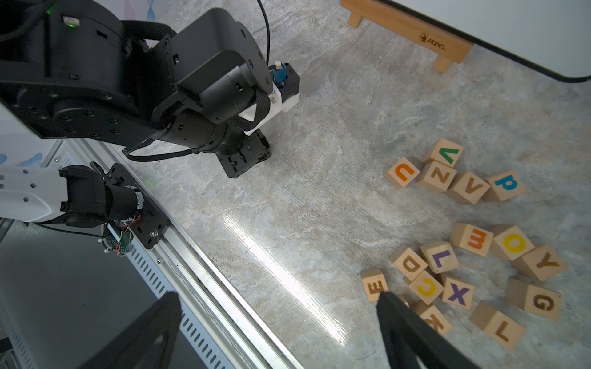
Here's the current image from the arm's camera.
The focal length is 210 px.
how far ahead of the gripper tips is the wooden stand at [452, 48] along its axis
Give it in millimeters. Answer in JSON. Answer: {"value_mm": 250}
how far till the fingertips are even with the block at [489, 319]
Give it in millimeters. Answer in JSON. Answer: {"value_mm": 94}
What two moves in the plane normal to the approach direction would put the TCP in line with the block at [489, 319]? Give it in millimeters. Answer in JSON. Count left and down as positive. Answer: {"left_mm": -247, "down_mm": 158}
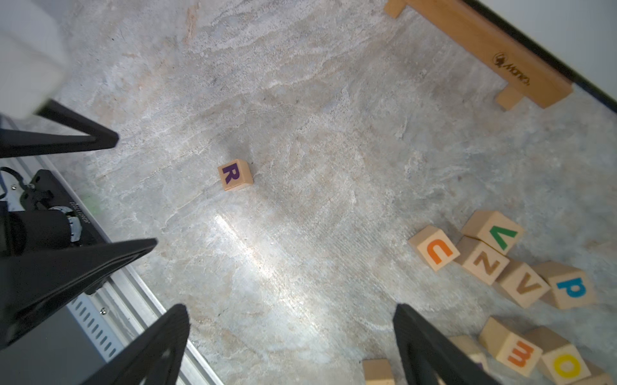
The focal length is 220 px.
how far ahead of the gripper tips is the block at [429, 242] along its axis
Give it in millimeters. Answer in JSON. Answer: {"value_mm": 114}
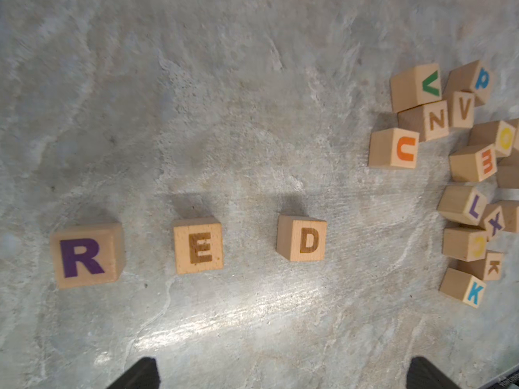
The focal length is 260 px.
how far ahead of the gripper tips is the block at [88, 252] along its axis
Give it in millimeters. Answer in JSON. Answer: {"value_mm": 61}
